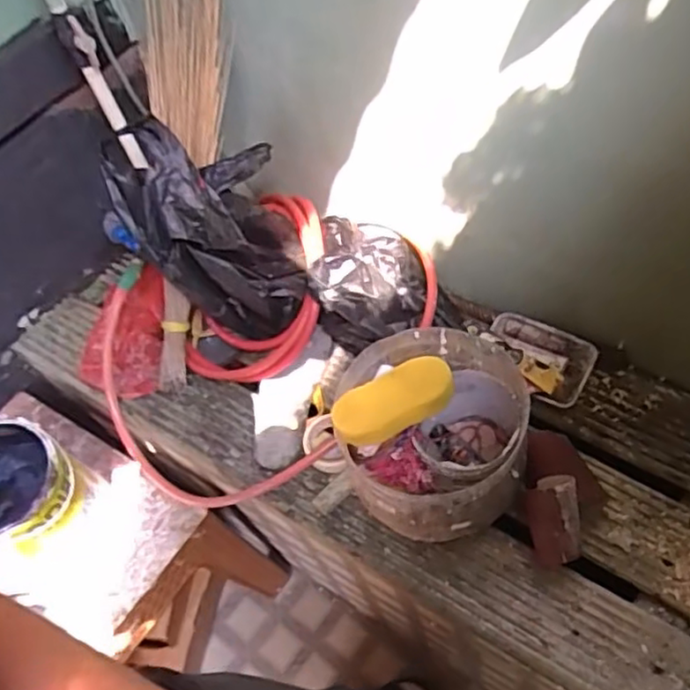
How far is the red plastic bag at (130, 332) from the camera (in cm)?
109.4
